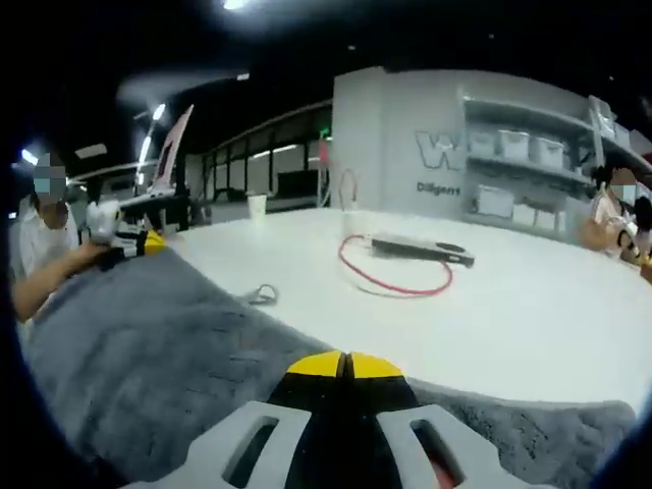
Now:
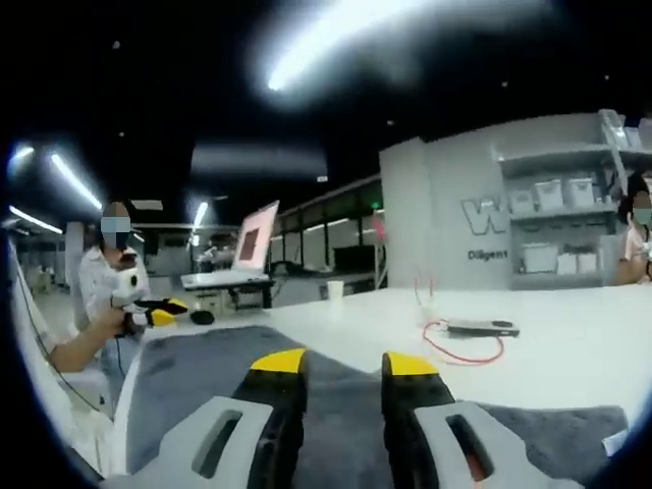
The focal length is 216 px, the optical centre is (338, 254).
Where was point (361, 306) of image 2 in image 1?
[283, 224]
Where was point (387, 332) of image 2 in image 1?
[301, 251]
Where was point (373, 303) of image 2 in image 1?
[297, 221]
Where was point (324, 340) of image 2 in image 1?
[221, 258]
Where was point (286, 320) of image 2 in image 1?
[195, 239]
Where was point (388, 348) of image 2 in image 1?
[293, 270]
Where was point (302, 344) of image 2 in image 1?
[193, 263]
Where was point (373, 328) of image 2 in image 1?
[286, 246]
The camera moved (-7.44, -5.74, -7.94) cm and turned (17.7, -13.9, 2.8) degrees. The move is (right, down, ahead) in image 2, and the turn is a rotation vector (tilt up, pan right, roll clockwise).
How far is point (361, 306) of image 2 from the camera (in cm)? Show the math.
Match in image 1: (283, 224)
Lens distortion: small
With the camera's turn undone = (283, 224) rotated by (-17.7, 13.9, -2.8) degrees = (337, 293)
Disparity in x = 337 - 361 = -24 px
Pixels from centre = 337 - 338 = -1 px
Depth = (focal length · move right - pixels from centre · move ahead) / disparity = (216 · (-7.44) - (-1) · (-7.94)) / (-24) = (-1607.04 - 7.94) / (-24) = -1614.98 / (-24) = 67.3 cm
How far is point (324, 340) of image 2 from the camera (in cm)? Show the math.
Match in image 1: (221, 258)
Lens distortion: too large to triangulate
Estimated depth ≈ 39.3 cm
